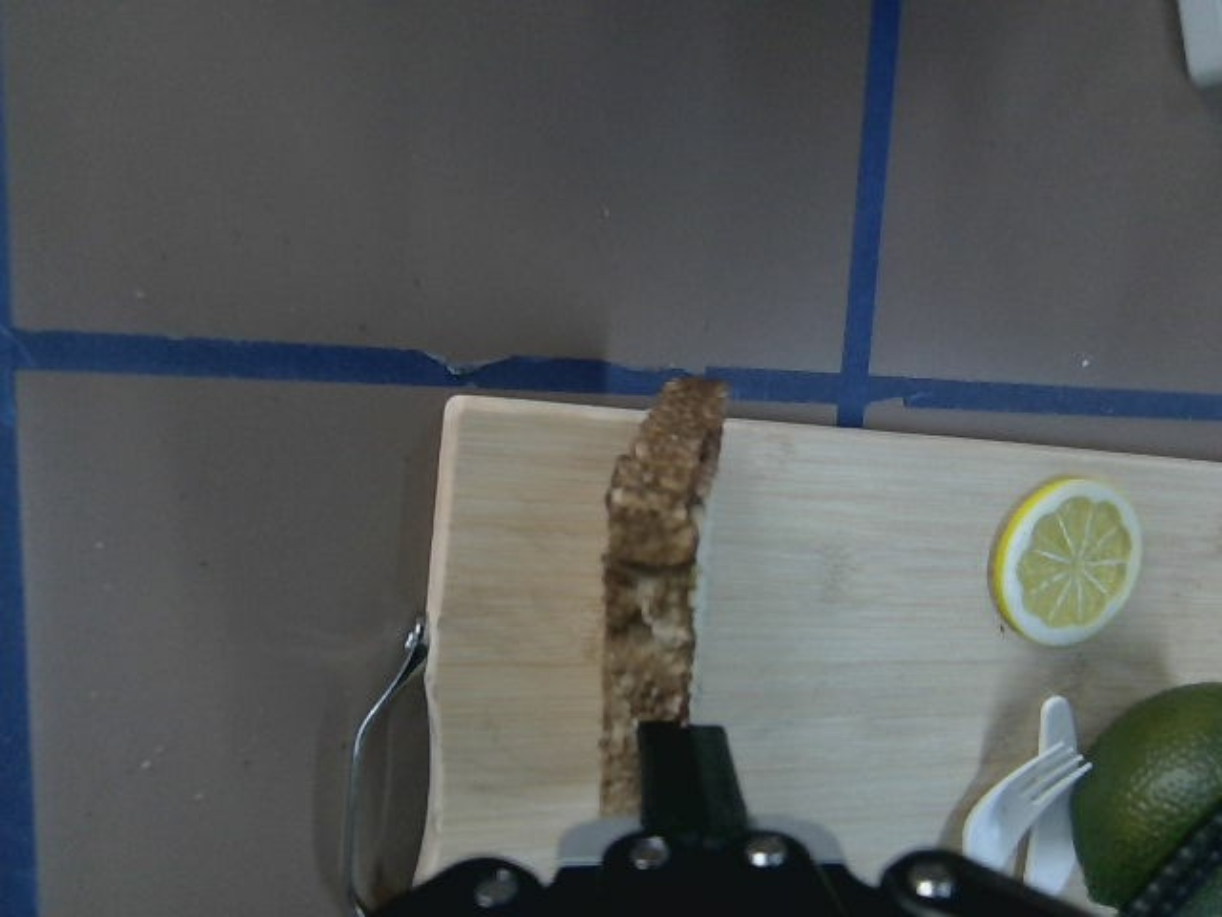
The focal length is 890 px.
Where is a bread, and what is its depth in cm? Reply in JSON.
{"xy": [663, 476], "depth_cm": 18.1}
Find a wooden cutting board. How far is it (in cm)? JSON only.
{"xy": [871, 688], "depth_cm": 28.7}
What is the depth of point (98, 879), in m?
0.243
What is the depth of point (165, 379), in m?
0.226
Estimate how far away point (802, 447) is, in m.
0.266
